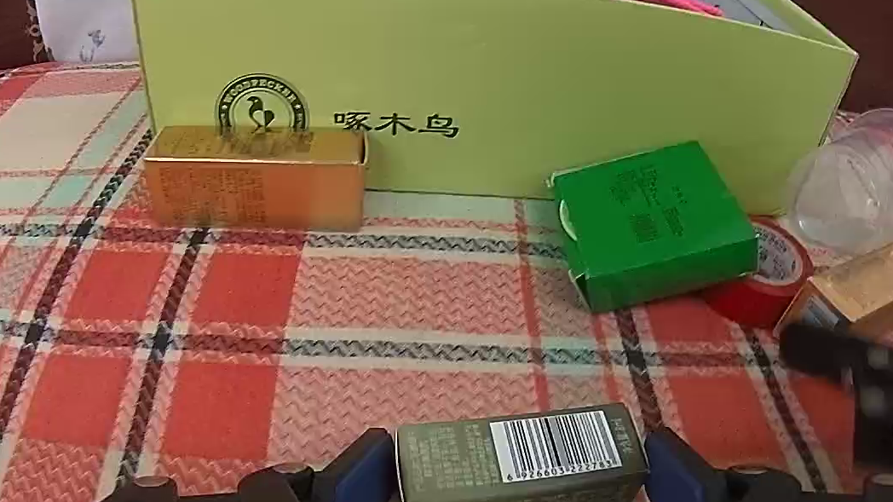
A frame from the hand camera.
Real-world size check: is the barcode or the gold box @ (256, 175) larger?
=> the gold box
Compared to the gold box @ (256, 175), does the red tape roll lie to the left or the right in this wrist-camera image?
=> right
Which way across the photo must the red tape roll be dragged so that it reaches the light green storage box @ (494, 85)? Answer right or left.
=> left
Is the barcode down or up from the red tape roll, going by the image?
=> down
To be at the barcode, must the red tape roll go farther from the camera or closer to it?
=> closer
